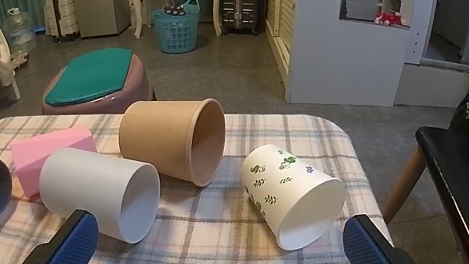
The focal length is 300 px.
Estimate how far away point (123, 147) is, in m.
0.287
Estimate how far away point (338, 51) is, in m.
1.269
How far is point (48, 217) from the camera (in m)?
0.261
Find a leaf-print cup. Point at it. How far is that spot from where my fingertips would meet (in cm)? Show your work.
Where the fingertips would meet: at (224, 210), depth: about 12.9 cm
Leaf-print cup: at (300, 200), depth: about 20.3 cm
Ahead = object depth - fingertip depth = 20.3 - 12.9 = 7.4 cm
Right of the fingertips: about 5.5 cm
Down from the fingertips: about 1.5 cm
Distance = sqrt(ahead^2 + right^2 + down^2) = sqrt(7.4^2 + 5.5^2 + 1.5^2) = 9.3 cm
